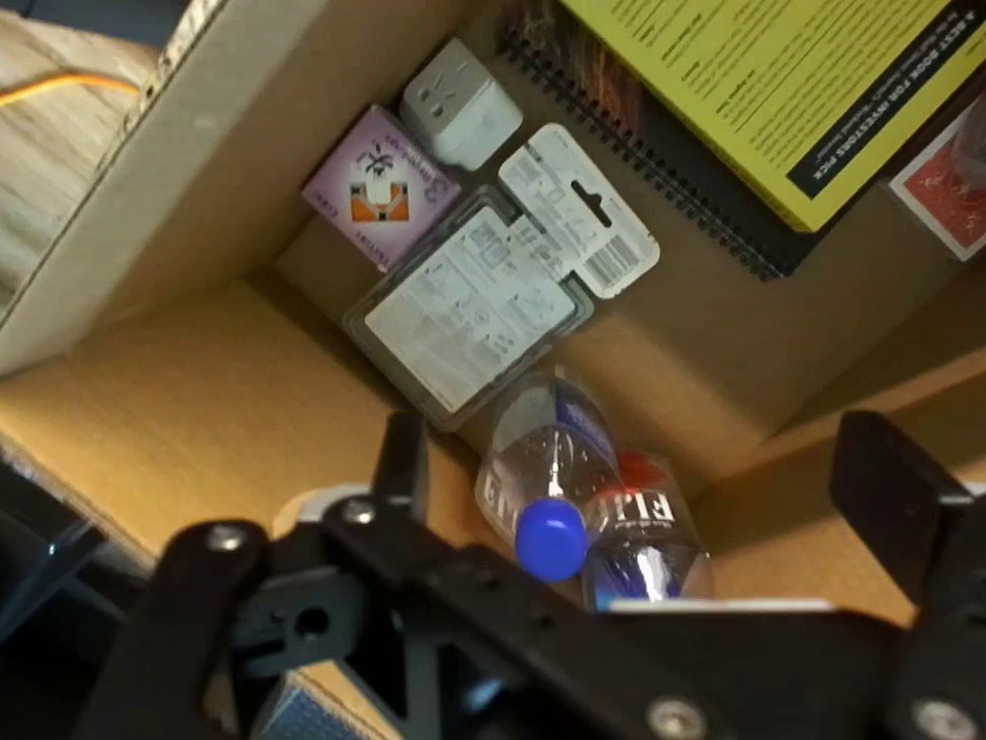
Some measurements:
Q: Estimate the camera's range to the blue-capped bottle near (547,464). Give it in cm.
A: 34.5 cm.
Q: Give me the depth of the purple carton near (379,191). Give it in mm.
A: 394 mm.
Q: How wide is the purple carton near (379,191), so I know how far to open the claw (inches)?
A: 2.4 in.
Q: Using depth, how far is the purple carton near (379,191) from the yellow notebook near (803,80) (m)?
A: 0.225 m.
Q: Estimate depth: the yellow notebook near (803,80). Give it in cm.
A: 38.5 cm.
